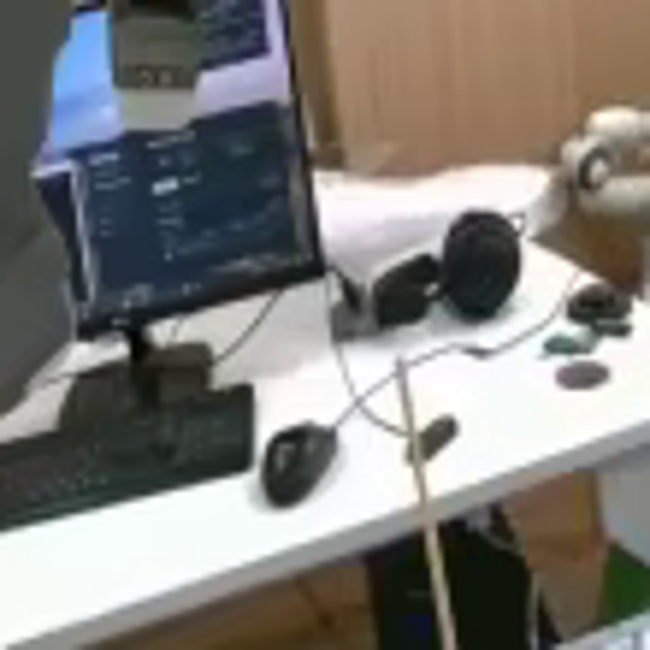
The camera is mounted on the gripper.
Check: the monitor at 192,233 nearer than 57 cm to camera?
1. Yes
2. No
2
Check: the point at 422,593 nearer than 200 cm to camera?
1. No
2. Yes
2
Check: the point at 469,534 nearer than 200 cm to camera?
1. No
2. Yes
2
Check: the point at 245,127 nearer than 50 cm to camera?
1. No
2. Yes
1
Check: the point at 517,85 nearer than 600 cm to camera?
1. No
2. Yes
2
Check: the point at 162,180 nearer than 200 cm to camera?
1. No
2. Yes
2
